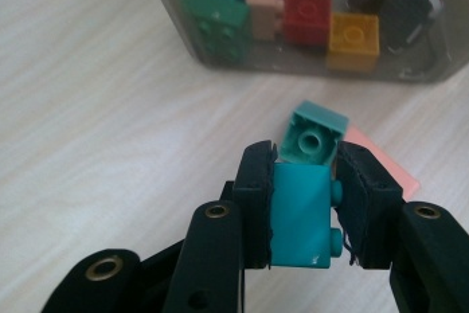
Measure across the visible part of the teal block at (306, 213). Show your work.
True span ≈ 3.2 cm
Opposite edges: (306, 164), (306, 266)
Span in pixels = 266 - 164 = 102 px
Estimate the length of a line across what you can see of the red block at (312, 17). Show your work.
True span ≈ 2.4 cm
Opposite edges: (284, 16), (330, 19)
Span in pixels = sqrt((330 - 284)^2 + (19 - 16)^2) = 46 px
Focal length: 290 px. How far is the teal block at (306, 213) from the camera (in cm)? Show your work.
Depth = focal length * true span / span in pixels = 290 * 3.2 / 102 = 9.1 cm
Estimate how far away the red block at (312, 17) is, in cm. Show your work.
Depth = focal length * true span / span in pixels = 290 * 2.4 / 46 = 15.1 cm
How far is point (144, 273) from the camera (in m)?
0.064
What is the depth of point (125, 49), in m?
0.218
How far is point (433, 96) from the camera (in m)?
0.207
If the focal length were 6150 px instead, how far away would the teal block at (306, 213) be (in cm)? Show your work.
Depth = focal length * true span / span in pixels = 6150 * 3.2 / 102 = 192.9 cm
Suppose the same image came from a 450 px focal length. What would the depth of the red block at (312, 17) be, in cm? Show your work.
Depth = focal length * true span / span in pixels = 450 * 2.4 / 46 = 23.5 cm
